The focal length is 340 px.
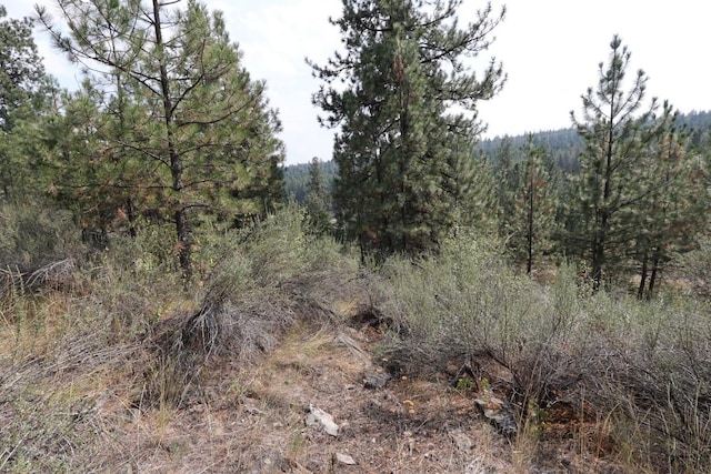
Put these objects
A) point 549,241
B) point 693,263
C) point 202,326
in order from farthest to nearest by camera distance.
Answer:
point 549,241
point 693,263
point 202,326

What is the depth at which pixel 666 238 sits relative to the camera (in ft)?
36.3

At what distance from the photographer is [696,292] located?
541cm

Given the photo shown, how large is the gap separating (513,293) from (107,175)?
4932 mm

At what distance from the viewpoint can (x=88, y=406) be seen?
2.05 m

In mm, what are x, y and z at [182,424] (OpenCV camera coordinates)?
(-1323, 1438, 2578)

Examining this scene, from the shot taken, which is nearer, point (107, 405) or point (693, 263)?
point (107, 405)

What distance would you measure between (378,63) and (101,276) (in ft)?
25.2

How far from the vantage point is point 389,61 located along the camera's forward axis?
8.32 meters

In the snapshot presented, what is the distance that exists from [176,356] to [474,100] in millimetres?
9858

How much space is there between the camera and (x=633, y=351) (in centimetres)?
266

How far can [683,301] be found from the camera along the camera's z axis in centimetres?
357

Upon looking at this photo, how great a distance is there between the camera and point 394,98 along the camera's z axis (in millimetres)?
8289

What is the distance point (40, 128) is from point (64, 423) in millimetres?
6333

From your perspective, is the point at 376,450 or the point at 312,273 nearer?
the point at 376,450

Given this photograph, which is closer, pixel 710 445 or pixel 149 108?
pixel 710 445

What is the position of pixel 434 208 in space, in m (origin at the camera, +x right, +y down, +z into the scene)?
(2.19, -0.80, 9.28)

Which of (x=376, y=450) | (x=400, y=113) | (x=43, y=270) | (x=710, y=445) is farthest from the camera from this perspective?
(x=400, y=113)

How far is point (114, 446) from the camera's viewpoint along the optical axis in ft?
6.86

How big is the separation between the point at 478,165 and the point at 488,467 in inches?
399

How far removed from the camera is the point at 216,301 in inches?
132

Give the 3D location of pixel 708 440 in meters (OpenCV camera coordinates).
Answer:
(1.97, 1.13, 1.88)

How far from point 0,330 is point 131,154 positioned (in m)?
2.32
